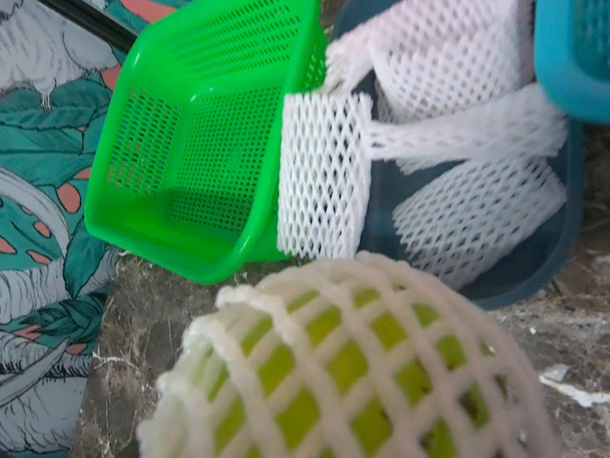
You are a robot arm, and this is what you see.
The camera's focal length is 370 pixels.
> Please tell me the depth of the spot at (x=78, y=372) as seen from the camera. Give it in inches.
Its depth is about 25.9 in.
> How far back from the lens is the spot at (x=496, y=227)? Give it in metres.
Its depth is about 0.227 m.
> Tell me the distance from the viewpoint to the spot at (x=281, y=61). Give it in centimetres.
It's 41.4 cm away.
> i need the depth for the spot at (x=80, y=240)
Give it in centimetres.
It's about 65.4 cm away.
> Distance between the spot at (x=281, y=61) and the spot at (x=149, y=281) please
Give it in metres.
Approximately 0.338 m.
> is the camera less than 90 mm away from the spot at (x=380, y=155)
No
